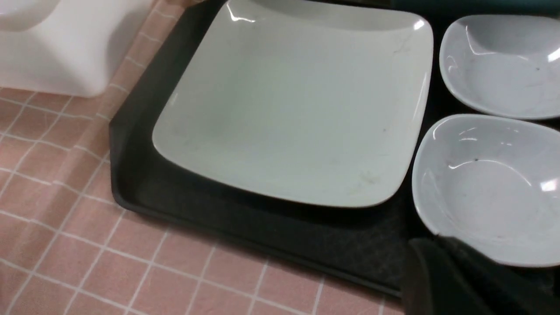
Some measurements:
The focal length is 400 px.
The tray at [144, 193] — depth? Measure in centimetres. 37.5 cm
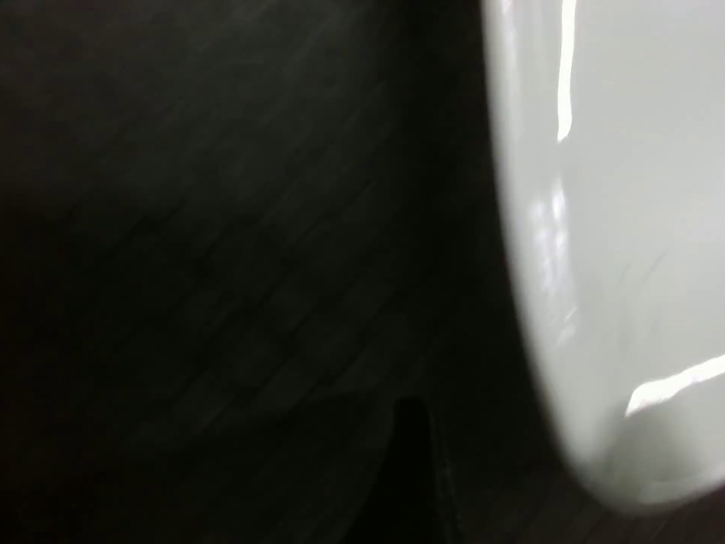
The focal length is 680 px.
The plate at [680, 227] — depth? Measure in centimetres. 14.7 cm
